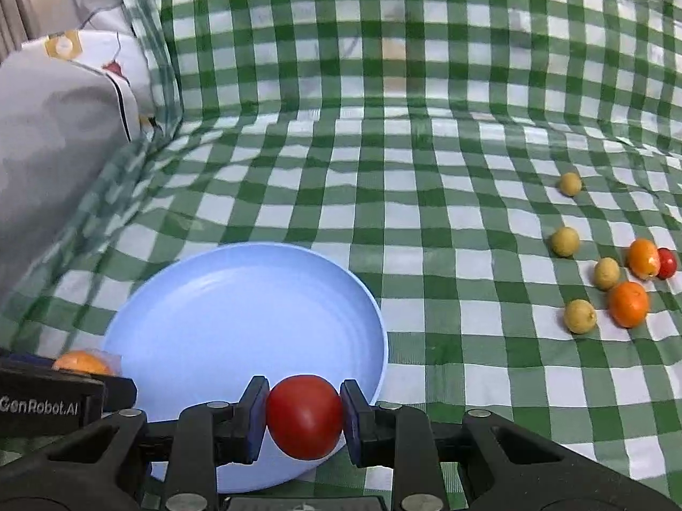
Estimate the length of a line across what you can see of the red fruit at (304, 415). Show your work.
Physical span ≈ 2.9 cm
Endpoints: (304, 374), (304, 460)
Span in pixels = 460 − 374 = 86 px
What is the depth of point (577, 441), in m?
0.200
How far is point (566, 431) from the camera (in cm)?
20.6
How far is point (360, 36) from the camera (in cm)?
46.6
